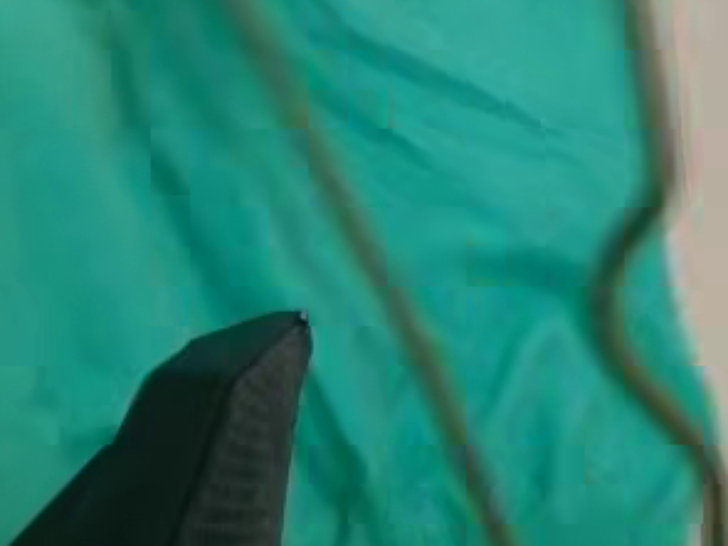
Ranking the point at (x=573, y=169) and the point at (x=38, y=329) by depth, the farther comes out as the point at (x=573, y=169).
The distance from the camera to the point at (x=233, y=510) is 78 millimetres.
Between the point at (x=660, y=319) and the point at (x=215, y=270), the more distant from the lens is the point at (x=660, y=319).
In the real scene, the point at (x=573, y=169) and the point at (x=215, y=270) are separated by 152 millimetres, point to point.
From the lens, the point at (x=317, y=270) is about 224 millimetres away.
